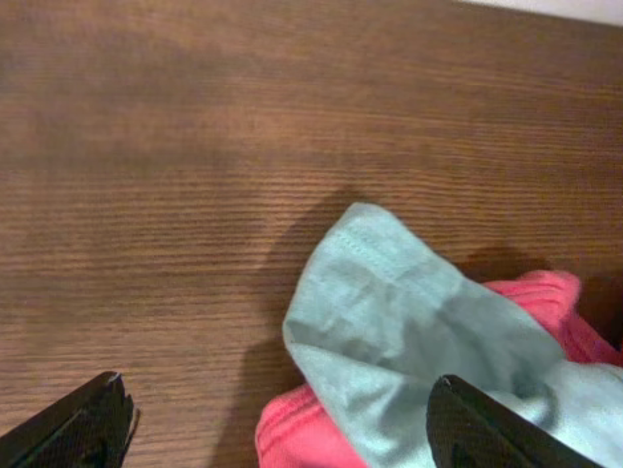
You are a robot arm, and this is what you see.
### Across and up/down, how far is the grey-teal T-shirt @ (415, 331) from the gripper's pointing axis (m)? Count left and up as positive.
[-0.052, -0.029]

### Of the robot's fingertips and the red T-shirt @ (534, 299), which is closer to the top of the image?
the red T-shirt @ (534, 299)

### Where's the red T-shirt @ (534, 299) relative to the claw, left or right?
right

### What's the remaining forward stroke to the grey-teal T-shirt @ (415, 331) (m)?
0.062

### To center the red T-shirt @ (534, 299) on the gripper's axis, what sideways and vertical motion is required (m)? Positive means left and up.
[-0.107, -0.027]

